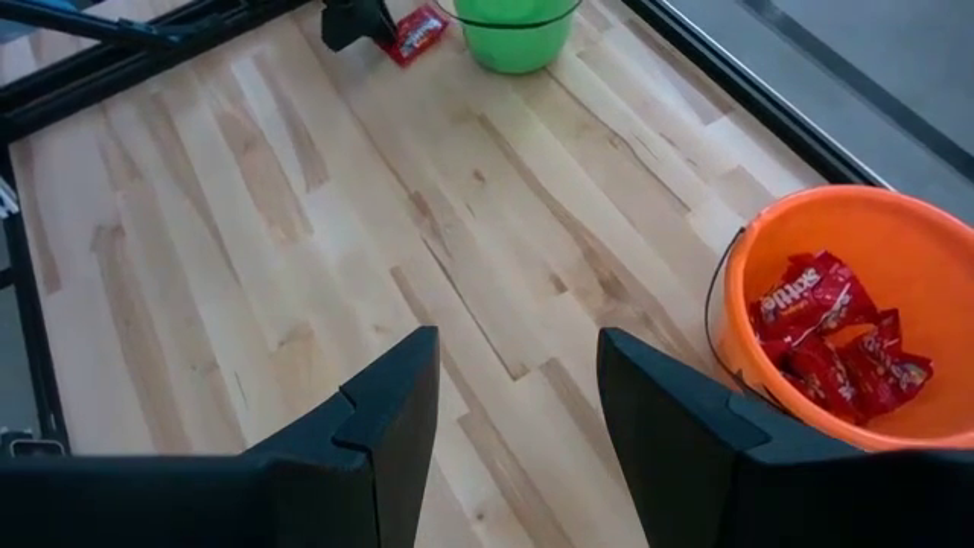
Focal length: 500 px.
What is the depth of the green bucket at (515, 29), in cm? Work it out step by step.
True span ≈ 10.6 cm
Opposite edges: (466, 36), (566, 36)
Apparent span = 566 - 466 = 100 px
Depth = focal length × true span / apparent span = 500 × 10.6 / 100 = 53.0 cm
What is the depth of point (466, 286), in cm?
46.4
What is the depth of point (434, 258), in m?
0.48
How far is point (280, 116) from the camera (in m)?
0.57
